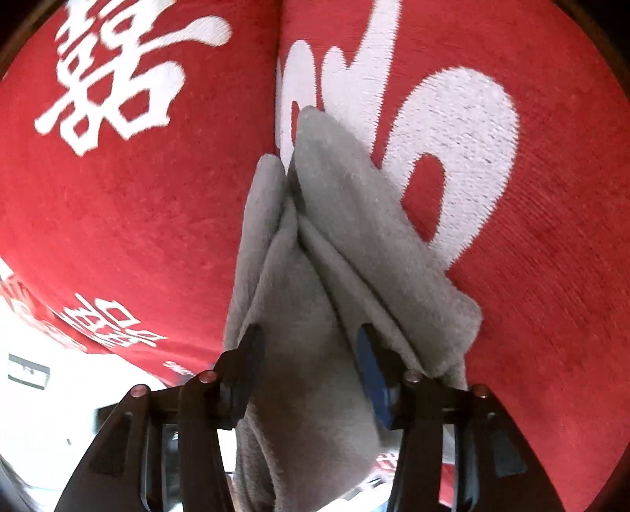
Query: Give me the depth of the surface at column 451, row 124. A rough figure will do.
Result: Somewhere near 7 cm.
Query: Tell me if the red cloth at column 118, row 220 is beyond 10 cm from the camera.
Result: yes
Query: Could you check if the surface at column 336, row 278 is closer to the camera than 17 cm?
Result: yes
Query: Give me the depth of the surface at column 402, row 215. A rough figure will do.
Result: Estimated at 10 cm.
Query: Distance of the surface at column 298, row 378 from the lens? A rough figure will do.
Result: Maybe 12 cm.
